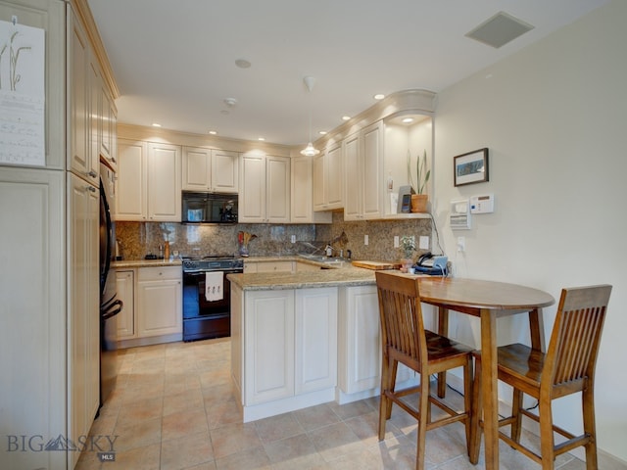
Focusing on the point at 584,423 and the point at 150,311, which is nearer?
the point at 584,423

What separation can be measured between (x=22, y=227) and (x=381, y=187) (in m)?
2.62

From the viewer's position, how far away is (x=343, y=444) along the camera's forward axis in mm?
1861

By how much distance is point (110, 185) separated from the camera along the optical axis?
243cm

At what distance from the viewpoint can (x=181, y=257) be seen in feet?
13.4

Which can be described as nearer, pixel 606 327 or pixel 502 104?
pixel 606 327

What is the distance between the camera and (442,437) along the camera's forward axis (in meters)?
1.93

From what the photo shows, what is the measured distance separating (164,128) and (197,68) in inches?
67.1

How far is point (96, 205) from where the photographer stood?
6.57 ft

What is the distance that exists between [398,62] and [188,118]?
7.65 ft

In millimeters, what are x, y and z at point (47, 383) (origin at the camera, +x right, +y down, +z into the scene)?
(-1229, 686, 1403)

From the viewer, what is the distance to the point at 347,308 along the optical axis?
2195 mm

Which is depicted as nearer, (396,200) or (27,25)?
(27,25)

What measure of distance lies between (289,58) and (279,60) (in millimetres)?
78

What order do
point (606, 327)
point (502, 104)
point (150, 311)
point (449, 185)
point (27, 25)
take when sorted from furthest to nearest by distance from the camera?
1. point (150, 311)
2. point (449, 185)
3. point (502, 104)
4. point (606, 327)
5. point (27, 25)

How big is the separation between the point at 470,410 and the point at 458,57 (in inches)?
92.4

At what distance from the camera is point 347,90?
269cm

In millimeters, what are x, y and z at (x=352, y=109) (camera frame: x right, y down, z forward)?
(396, -1289, 3111)

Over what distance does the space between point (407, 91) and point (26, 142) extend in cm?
265

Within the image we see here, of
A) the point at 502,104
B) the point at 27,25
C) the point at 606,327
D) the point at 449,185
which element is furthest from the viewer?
the point at 449,185

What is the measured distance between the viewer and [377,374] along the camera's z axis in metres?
2.31

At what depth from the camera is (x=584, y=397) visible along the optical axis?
151 centimetres

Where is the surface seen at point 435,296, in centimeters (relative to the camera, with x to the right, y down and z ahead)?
(68, 34, 170)
